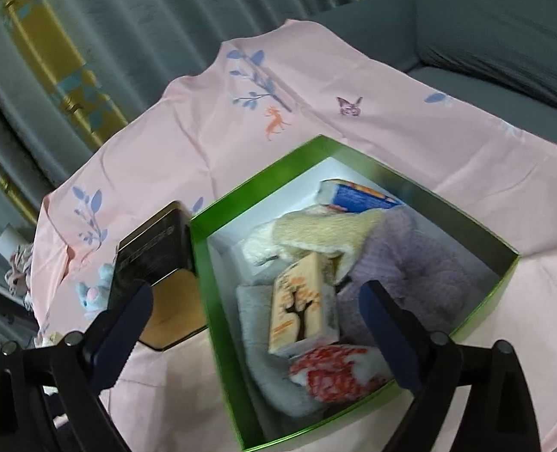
Which one is less deep in the scene, the tree near x=300, y=303 or the blue-and-orange packet near x=361, y=196?
tree
I'm wondering how far the blue-and-orange packet near x=361, y=196 is from the tree near x=300, y=303. [cm] A rough figure will do.
10
depth of pixel x=104, y=235
[cm] A rough figure will do.
62
Determine whether pixel x=256, y=423 or pixel x=212, y=70 is closer to the camera.
pixel x=256, y=423
What distance is pixel x=385, y=36 from the camera at (cm)? A rough figure will do.
54
